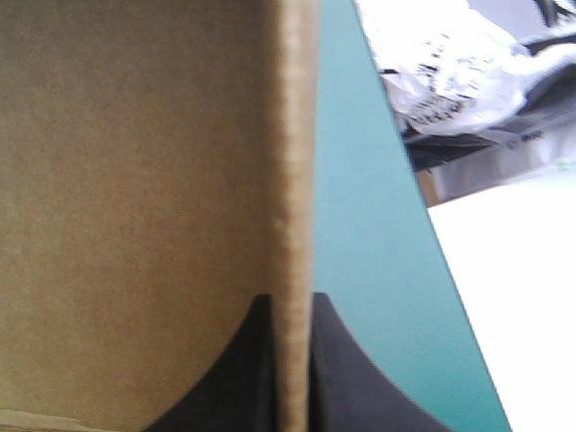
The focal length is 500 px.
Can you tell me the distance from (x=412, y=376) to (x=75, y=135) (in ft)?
0.843

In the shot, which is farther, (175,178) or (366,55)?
(366,55)

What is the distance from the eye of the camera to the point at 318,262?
12.58 inches

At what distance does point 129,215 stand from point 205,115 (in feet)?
0.134

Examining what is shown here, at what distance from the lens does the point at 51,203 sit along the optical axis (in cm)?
16.0

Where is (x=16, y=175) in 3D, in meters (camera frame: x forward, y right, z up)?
(0.158, -0.086, 0.013)

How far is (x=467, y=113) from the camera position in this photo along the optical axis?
0.444 m

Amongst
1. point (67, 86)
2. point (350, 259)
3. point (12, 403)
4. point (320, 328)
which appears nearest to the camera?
point (320, 328)

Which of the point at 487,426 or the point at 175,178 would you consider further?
the point at 487,426

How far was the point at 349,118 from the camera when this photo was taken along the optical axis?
34.0 centimetres

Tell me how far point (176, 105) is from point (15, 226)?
0.068 metres

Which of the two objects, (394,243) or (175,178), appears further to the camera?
(394,243)

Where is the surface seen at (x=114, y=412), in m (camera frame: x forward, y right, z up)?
(0.177, -0.061, -0.069)

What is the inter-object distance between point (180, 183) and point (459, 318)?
0.247 m

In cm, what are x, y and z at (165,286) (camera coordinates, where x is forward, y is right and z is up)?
(16.2, -4.0, -2.3)

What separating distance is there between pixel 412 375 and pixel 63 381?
0.722 feet

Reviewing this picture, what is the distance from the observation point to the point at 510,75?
40.8cm

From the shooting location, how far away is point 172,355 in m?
0.168

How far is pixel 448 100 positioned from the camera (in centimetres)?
43.3

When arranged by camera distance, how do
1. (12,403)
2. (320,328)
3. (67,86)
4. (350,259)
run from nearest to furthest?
(320,328) < (67,86) < (12,403) < (350,259)

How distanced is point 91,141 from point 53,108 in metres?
0.015

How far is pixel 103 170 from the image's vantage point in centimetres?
15.5

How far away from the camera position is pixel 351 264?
32.5 centimetres
